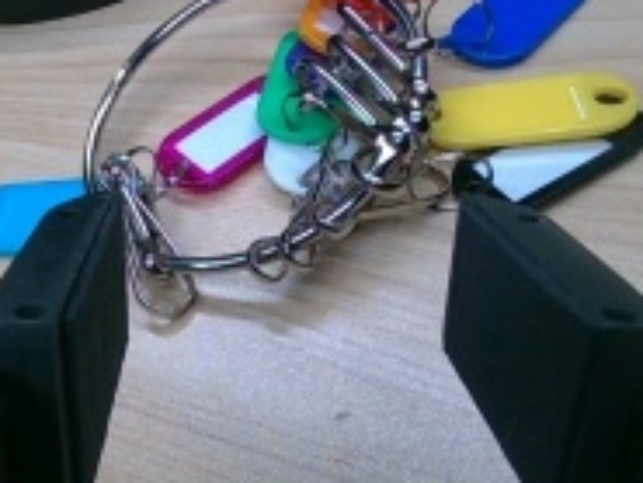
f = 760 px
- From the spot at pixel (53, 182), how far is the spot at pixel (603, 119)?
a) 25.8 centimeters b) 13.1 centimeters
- b
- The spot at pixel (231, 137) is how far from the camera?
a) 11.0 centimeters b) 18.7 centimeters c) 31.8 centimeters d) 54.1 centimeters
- b
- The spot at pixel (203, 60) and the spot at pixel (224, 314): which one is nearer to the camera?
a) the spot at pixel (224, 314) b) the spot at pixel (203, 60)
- a
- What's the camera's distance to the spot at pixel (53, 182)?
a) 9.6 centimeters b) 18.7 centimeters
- b
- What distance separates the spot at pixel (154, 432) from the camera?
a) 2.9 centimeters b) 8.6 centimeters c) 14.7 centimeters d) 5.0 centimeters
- c
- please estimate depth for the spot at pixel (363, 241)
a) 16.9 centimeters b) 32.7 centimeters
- a
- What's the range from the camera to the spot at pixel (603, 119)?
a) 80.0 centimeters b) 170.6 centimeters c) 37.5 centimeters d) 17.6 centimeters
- d
